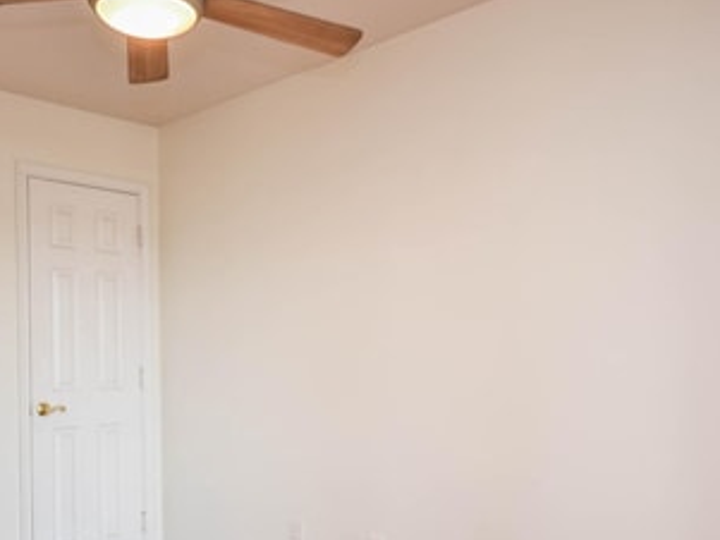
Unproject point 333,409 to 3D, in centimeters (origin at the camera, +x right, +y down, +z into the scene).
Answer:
(-12, 63, 338)

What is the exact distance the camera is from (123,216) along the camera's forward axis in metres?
4.08

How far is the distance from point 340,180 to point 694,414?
173 centimetres

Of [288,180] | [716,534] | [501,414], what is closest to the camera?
[716,534]

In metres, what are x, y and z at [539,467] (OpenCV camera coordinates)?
(0.63, 0.70, 2.72)

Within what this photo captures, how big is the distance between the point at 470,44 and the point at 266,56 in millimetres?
880

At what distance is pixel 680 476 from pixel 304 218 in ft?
6.26

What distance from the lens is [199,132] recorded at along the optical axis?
407 cm

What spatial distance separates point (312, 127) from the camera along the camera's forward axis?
3.57m

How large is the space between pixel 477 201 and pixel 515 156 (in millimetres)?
214

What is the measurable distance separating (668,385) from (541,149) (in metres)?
0.93

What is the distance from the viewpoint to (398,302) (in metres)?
3.19

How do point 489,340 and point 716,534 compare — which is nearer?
point 716,534

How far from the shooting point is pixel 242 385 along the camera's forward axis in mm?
3750

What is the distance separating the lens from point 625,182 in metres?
2.64

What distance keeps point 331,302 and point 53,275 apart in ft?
4.71

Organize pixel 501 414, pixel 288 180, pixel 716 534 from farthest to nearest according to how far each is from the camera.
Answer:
pixel 288 180
pixel 501 414
pixel 716 534

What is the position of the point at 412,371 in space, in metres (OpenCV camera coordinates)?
(0.21, 0.42, 3.11)

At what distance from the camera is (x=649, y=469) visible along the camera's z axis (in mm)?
2486

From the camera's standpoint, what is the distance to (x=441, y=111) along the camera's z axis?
313cm

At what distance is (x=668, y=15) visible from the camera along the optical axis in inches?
103

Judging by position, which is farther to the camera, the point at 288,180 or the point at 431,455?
the point at 288,180
